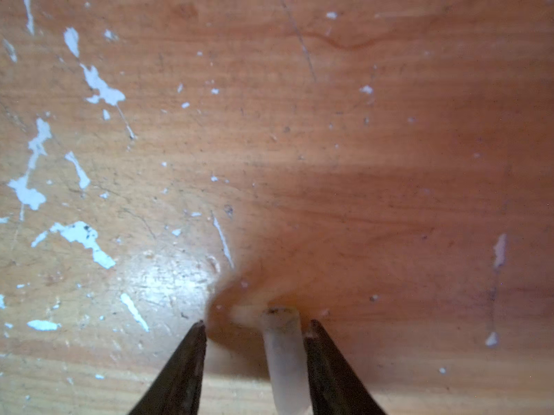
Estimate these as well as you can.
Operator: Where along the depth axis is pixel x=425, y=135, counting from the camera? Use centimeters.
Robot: 8.8 cm.
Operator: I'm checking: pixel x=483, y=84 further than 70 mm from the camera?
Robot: Yes.
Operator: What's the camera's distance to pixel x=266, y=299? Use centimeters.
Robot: 9.8 cm.
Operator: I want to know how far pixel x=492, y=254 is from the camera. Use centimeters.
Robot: 9.5 cm.
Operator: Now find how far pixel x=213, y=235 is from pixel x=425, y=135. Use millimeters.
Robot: 87 mm.
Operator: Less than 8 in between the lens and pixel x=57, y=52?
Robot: Yes.
